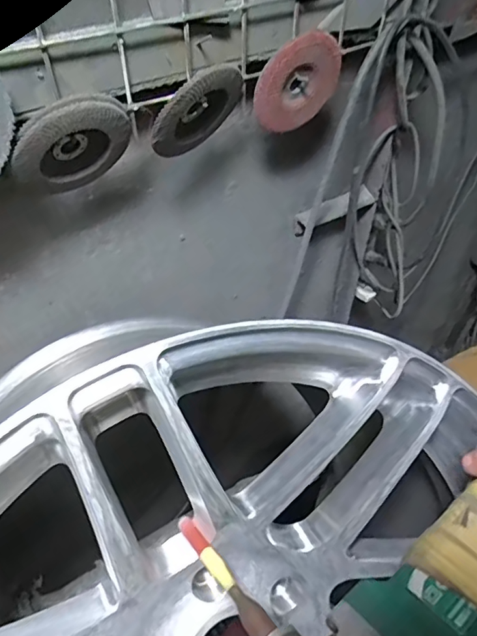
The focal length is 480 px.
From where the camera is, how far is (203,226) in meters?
0.56

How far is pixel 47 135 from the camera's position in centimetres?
32.1

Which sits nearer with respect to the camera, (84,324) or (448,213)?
(84,324)

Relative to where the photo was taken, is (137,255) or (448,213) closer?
(137,255)

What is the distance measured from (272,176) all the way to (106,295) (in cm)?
23.7

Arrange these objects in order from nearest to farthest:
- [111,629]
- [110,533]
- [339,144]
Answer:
1. [110,533]
2. [111,629]
3. [339,144]

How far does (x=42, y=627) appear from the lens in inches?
10.91

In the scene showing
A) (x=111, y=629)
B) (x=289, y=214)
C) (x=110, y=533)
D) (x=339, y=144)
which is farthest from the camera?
(x=289, y=214)

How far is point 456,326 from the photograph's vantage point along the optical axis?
1346mm

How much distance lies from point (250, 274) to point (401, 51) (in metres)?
0.31

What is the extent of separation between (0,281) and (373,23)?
17.09 inches

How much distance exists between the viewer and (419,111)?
0.60 metres

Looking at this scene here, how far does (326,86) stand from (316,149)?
114mm

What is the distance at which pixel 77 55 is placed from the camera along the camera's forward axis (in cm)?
33.4

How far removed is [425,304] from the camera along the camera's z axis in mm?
1262

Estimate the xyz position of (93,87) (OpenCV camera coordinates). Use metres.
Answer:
(-0.109, -0.173, 0.357)

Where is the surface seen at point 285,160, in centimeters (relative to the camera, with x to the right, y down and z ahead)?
(5.5, -18.2, 55.1)

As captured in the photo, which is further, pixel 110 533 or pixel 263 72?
pixel 263 72

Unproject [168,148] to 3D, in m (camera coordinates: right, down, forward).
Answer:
(-0.059, -0.142, 0.398)

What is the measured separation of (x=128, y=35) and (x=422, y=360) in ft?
1.01

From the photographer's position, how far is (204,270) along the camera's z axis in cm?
59.9

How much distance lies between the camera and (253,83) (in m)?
0.41

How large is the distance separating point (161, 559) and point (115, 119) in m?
0.32
